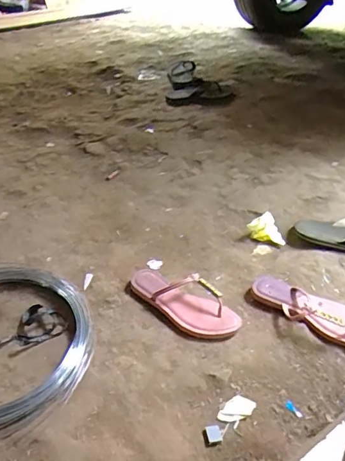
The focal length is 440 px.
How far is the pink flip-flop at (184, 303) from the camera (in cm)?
82.8
